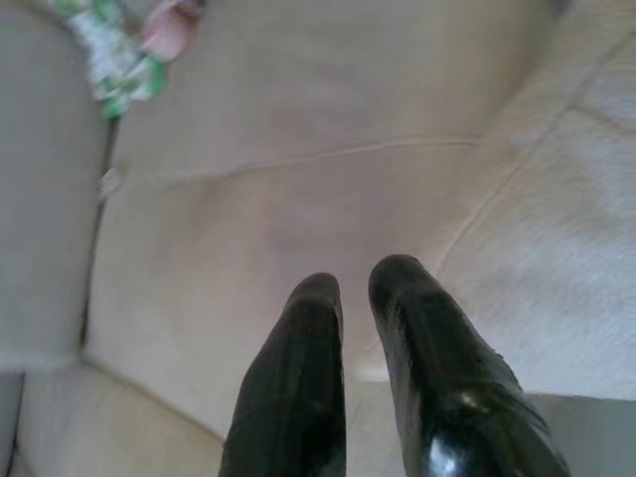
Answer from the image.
the point at 203,288 depth from viewpoint: 42 cm
the point at 382,25 camera range: 31 cm
distance from camera to the point at 98,88: 64 cm
closer: the point at 224,135 or the point at 410,181: the point at 410,181
the point at 90,243 z distance from camera: 67 cm
depth to the point at 170,225: 49 cm
